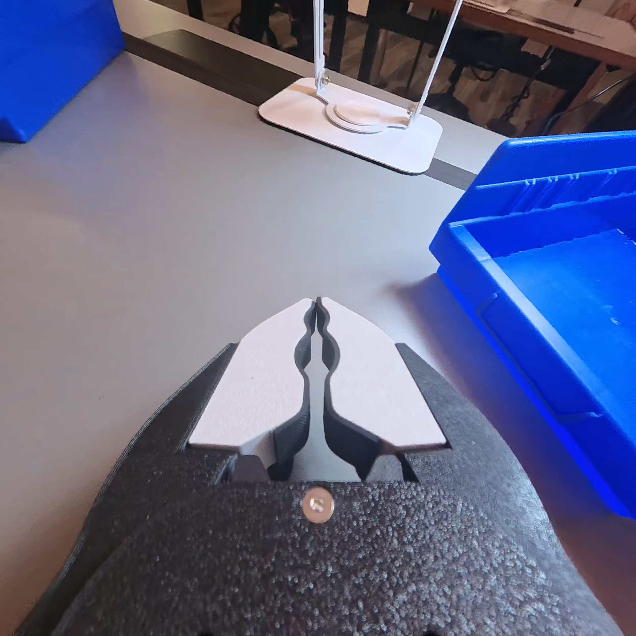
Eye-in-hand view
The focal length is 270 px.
### Please determine how far apart pixel (453, 58) and pixel (22, 176) are.
A: 1.741 m B: 4.772 m C: 1.051 m D: 2.882 m
A

### Is pixel (453, 58) further back in the scene than pixel (193, 295)?
A: Yes B: No
A

### Nearer to camera: pixel (22, 176), or pixel (571, 372)?
A: pixel (571, 372) B: pixel (22, 176)
A

